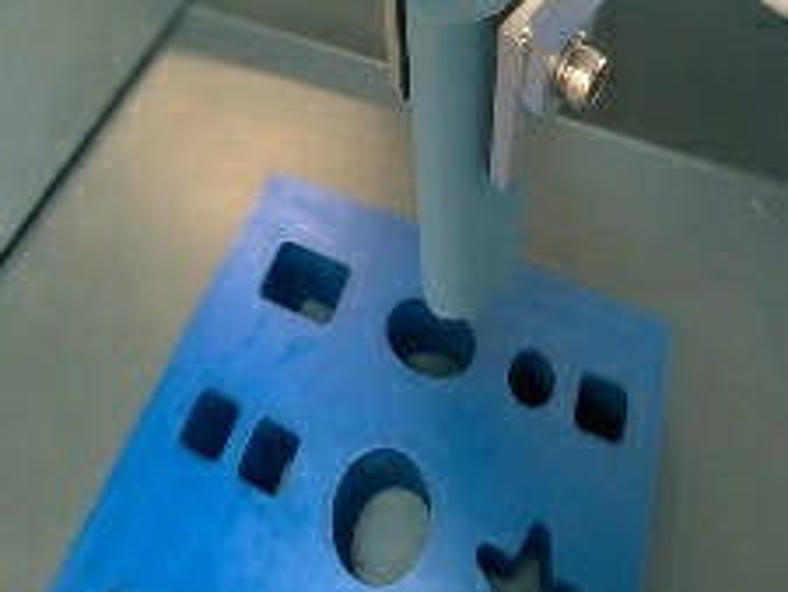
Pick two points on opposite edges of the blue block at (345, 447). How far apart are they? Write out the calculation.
Physical span ~ 23.3 cm
Edges: (140, 422), (648, 485)
Apparent span = sqrt((648 - 140)**2 + (485 - 422)**2) = 512 px
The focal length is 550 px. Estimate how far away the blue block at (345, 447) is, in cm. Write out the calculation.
Depth = focal length * physical span / apparent span = 550 * 23.3 / 512 = 25.0 cm
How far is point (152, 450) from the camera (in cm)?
25.0
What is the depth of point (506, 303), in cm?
27.6
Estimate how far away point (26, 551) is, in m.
0.281
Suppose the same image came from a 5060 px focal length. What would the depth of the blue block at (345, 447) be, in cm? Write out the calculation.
Depth = focal length * physical span / apparent span = 5060 * 23.3 / 512 = 230.3 cm
